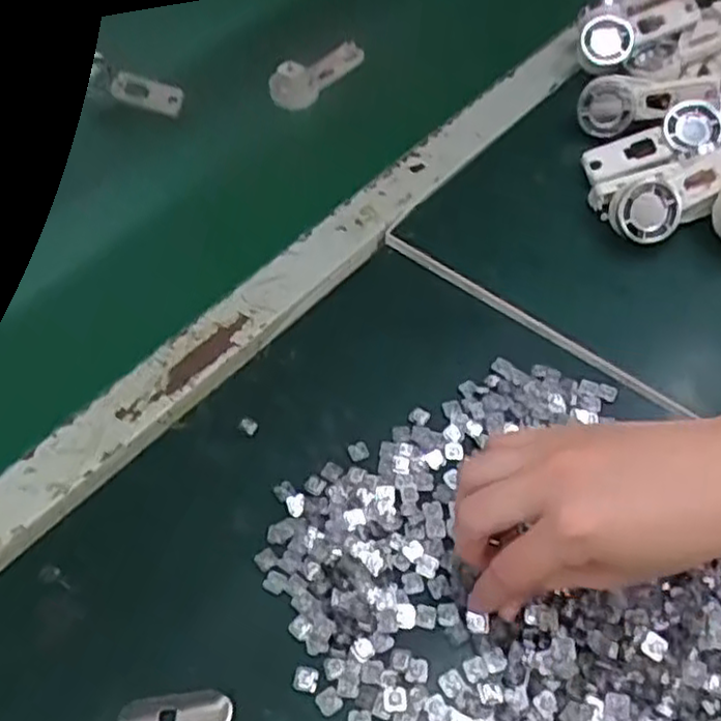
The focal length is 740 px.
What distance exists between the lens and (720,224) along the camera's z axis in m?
0.482

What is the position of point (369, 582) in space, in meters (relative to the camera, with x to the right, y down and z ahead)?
(0.004, 0.109, 0.364)

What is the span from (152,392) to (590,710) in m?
0.287

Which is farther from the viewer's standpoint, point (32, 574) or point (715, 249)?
point (715, 249)

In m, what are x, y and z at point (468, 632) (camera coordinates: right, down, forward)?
(0.051, 0.129, 0.351)

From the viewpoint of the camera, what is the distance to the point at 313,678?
1.126 feet

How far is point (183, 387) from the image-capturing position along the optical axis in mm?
442

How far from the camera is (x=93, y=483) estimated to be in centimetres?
40.9

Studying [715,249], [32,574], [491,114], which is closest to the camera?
[32,574]

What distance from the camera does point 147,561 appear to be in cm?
37.7

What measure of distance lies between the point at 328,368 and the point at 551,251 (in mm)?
174

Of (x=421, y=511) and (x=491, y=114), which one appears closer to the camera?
(x=421, y=511)

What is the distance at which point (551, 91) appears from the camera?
1.952 feet

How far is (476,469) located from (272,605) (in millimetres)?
125

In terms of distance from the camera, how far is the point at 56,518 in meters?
0.399

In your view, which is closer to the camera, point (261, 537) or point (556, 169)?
point (261, 537)

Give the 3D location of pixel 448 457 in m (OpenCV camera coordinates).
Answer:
(0.048, 0.053, 0.404)

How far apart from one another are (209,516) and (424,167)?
0.294 meters

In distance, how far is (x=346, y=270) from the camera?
49.2 cm

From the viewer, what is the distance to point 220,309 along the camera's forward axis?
473 mm

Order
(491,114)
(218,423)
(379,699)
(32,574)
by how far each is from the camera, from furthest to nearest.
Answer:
(491,114), (218,423), (32,574), (379,699)

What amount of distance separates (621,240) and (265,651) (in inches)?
12.82

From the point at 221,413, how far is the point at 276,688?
15.7 centimetres
